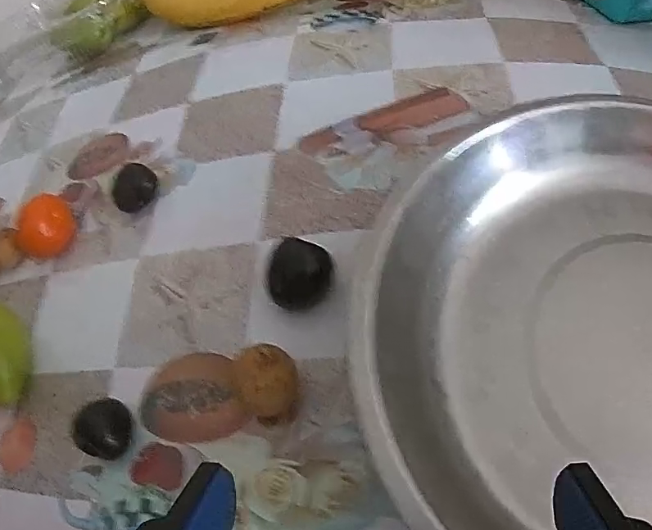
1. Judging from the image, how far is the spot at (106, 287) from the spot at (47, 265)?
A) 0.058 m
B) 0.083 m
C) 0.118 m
A
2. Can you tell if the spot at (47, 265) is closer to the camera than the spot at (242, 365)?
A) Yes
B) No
B
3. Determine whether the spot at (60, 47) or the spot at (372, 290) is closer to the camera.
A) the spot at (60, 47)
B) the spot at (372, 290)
B
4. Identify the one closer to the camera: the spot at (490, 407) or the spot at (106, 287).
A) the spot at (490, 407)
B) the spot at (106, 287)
A
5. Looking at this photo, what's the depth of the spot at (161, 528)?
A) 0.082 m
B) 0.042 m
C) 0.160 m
A
